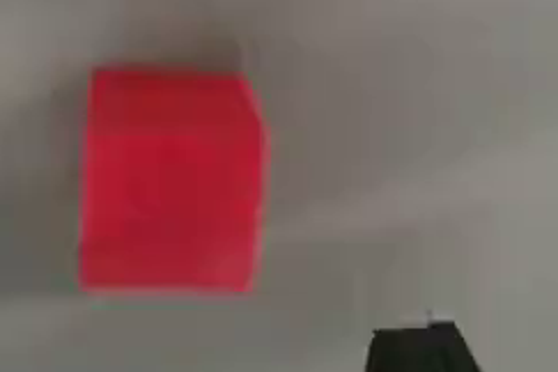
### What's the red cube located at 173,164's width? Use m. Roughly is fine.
0.03

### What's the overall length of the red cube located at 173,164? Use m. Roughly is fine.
0.05

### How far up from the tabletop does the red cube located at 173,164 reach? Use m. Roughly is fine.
0.04

